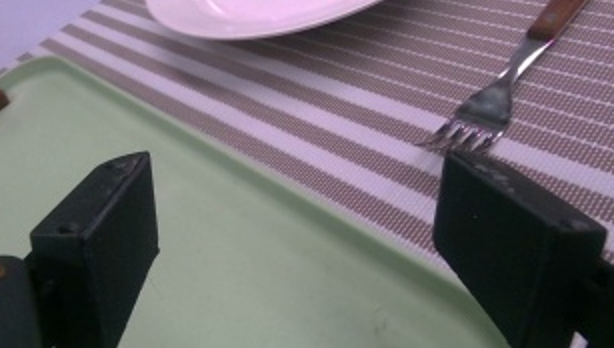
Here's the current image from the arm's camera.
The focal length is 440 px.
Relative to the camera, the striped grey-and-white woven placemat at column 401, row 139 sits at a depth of 21.5 cm.
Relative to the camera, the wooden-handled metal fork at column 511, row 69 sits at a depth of 23.0 cm.
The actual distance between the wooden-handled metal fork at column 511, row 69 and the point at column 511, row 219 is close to 17.1 cm.
